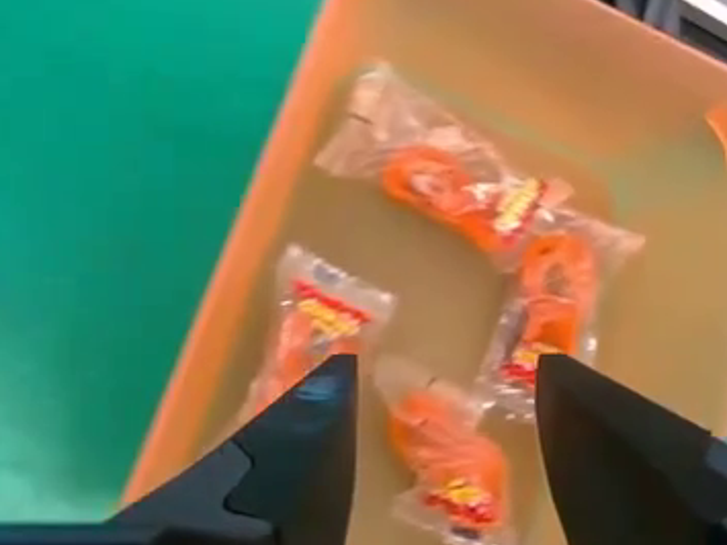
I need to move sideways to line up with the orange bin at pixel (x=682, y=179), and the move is 0.08 m right.
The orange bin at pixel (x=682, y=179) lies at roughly 0.21 m from the camera.
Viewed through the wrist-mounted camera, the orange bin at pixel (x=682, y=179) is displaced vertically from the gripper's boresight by 0.01 m up.
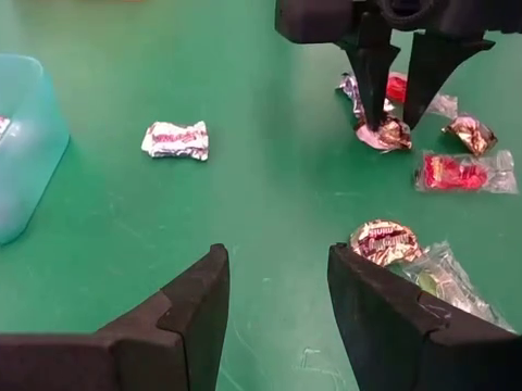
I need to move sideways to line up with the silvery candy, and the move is 0.07 m left.
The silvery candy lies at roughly 0.28 m from the camera.
